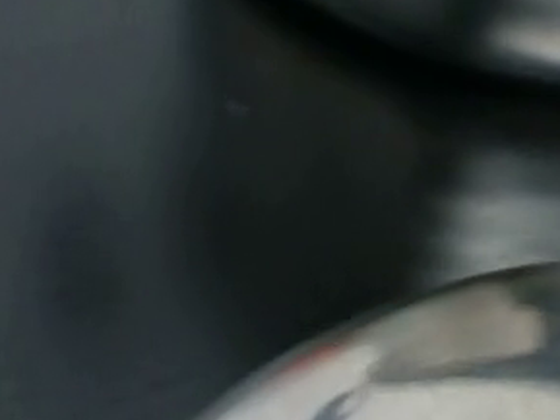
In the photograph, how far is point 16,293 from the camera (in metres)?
0.26

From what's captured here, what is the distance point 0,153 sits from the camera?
0.950 feet

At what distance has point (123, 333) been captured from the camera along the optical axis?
247mm

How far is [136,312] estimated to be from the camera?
0.25 metres

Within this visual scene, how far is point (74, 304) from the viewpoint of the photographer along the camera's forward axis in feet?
0.83

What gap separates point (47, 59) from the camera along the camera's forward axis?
0.32m

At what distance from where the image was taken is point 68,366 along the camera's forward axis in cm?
24.0

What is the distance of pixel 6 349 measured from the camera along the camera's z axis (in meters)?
0.24
